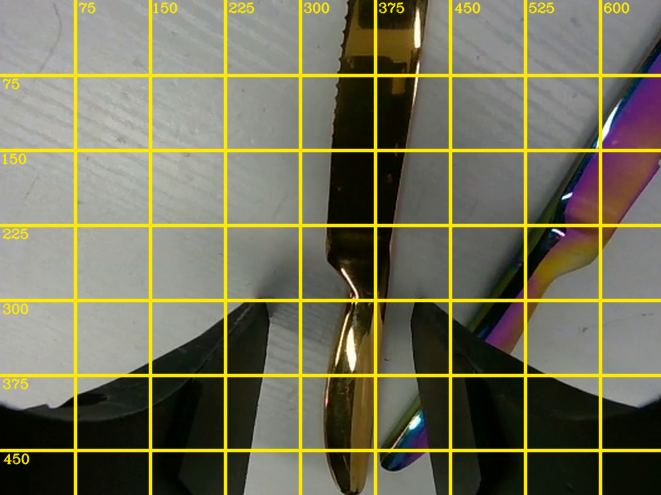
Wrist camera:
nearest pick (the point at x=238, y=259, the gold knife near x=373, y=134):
The gold knife near x=373, y=134
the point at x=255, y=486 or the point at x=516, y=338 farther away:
The point at x=255, y=486
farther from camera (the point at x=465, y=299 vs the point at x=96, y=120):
The point at x=465, y=299
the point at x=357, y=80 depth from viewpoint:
11.4 cm
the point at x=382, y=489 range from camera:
19.1 cm
